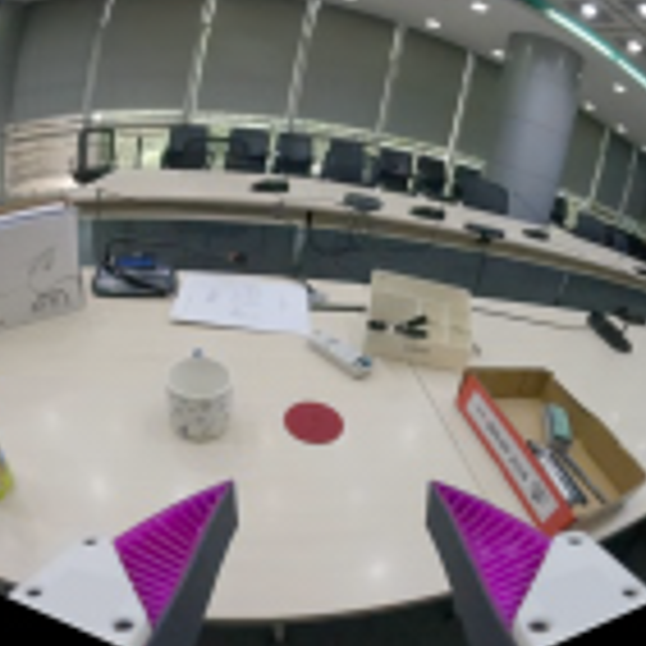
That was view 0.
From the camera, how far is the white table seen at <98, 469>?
43.4 centimetres
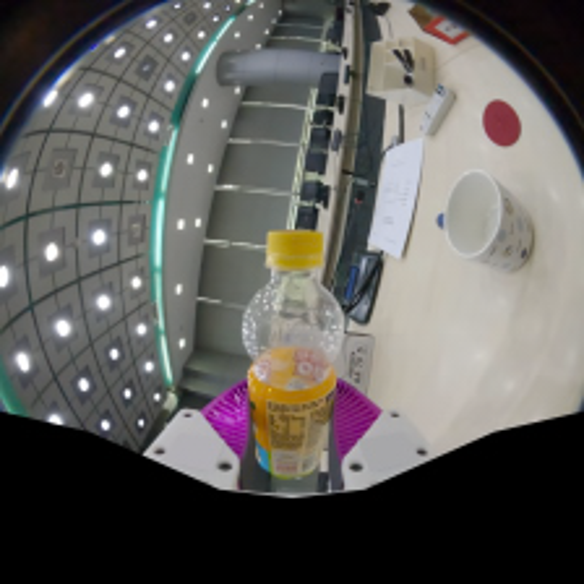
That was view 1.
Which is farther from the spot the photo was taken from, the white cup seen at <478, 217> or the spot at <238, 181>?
The spot at <238, 181>
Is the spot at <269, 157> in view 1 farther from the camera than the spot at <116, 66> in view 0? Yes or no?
Yes
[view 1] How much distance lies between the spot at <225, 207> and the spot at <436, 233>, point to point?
538.7 centimetres
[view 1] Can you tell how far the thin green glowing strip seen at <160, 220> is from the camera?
298.7 centimetres
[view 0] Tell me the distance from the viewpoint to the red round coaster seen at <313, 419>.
59.7 centimetres
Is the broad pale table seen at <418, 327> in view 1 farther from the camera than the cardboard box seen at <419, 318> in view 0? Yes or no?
No
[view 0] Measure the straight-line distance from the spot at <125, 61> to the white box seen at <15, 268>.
492.1 centimetres
